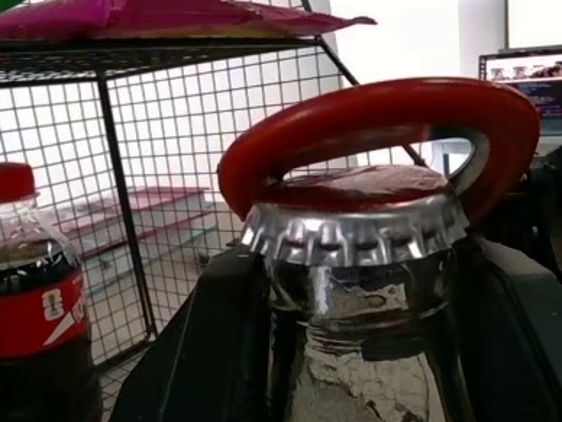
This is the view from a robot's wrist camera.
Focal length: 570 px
Query: Roughly how far is pixel x=452, y=208 from pixel x=477, y=164 in the actual scene, in centimeters? Reply in plain English.
Result: Roughly 0.7 cm.
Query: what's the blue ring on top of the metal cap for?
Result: The ring is red, not blue, and it looks like a pull ring for opening the cap.
Query: Please give distance of the crown cap at x=354, y=231 from pixel x=236, y=190. Report lengths in centimeters. Reply in plain English.
Result: Best guess: 1.8 cm.
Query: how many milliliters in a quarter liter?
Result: A quarter liter is 250 milliliters.
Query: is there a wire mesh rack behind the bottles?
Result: Yes, there's a black wire mesh rack in the background.
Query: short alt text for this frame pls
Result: Gripper at a glass bottle with a ring-pull cap
